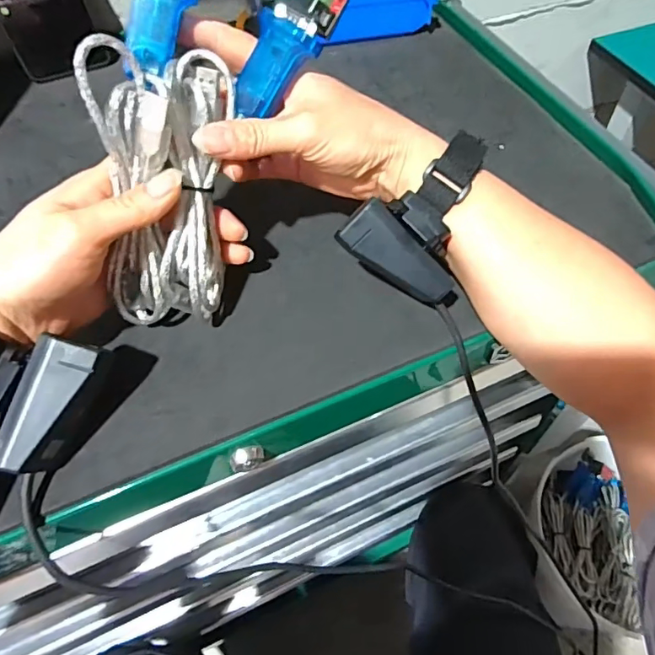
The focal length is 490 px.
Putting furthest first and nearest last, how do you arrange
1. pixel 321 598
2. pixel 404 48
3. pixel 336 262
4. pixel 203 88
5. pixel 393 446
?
1. pixel 321 598
2. pixel 404 48
3. pixel 393 446
4. pixel 336 262
5. pixel 203 88

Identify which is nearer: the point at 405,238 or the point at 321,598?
the point at 405,238

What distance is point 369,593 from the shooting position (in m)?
0.996

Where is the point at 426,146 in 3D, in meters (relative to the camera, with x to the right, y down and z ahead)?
(0.059, -0.107, 0.286)

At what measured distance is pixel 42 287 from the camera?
25.4 centimetres

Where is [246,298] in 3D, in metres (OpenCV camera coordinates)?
(-0.053, -0.019, 0.340)

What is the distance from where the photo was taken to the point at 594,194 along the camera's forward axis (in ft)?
1.241

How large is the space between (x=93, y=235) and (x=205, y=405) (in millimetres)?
109

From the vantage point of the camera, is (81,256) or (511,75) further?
(511,75)

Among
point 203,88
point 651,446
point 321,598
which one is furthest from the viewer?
point 321,598

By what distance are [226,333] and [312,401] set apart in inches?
2.85

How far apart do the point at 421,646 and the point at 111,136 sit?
563 millimetres

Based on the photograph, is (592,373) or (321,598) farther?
(321,598)

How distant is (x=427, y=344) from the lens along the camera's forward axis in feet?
1.027

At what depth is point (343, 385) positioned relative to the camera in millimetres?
311

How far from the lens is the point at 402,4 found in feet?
1.603

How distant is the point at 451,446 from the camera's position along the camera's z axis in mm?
519

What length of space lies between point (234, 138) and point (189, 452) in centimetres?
17.5

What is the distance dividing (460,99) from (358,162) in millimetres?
239

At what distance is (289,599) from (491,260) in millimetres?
963

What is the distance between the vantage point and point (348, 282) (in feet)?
1.129

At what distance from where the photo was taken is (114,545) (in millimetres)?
316

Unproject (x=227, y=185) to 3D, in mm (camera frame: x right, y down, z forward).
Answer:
(-79, -114, 408)
